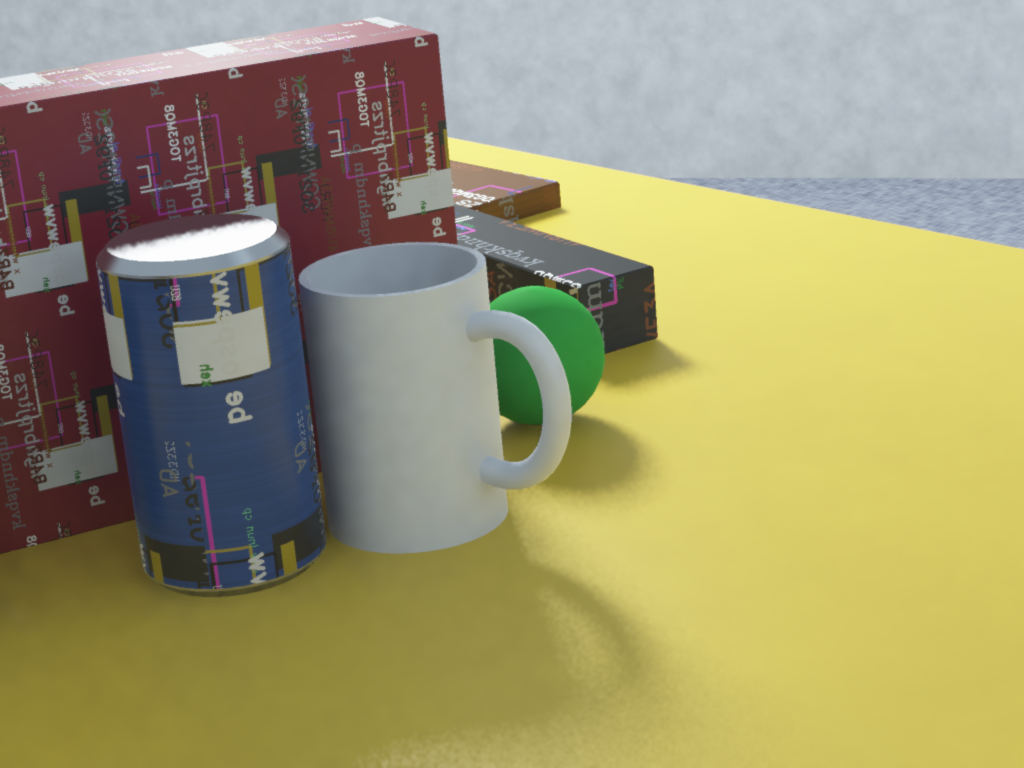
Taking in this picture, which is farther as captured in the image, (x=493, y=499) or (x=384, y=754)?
(x=493, y=499)

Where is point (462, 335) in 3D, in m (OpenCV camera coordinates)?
(-0.017, -0.017, 0.730)

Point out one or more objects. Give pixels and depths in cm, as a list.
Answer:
- mug [418,396]: 72.7 cm

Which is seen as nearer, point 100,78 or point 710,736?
point 710,736

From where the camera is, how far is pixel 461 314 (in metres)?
0.727

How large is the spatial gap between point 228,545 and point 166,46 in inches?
162.27

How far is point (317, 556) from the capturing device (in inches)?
29.08

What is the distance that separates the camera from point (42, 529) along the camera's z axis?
78.0 centimetres

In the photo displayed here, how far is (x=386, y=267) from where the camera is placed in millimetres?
777

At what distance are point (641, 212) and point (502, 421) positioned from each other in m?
0.324

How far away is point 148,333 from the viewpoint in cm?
69.1

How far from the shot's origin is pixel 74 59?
478.4 centimetres

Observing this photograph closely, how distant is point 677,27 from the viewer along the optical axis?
169.26 inches

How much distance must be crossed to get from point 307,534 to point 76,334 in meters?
0.119

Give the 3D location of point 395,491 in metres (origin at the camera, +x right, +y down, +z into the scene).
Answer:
(-0.041, 0.038, 0.739)

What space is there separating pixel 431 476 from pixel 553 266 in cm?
23.4

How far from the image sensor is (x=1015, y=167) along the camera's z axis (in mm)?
4174

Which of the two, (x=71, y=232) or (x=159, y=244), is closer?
(x=159, y=244)
